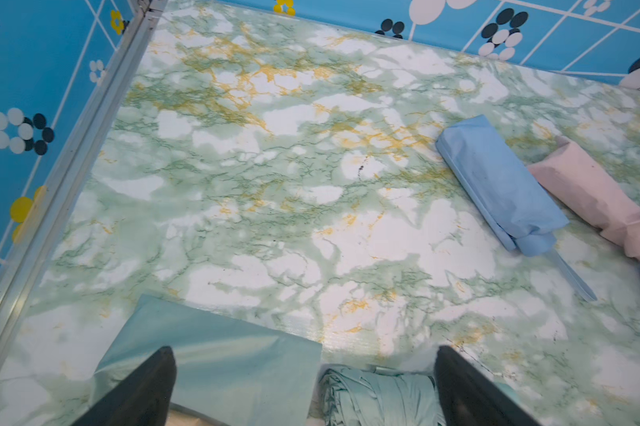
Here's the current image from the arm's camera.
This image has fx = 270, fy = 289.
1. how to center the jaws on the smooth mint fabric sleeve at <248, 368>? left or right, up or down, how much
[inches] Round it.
2 in left, then 5 in down.
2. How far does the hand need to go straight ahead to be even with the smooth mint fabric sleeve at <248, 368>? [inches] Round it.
3 in.
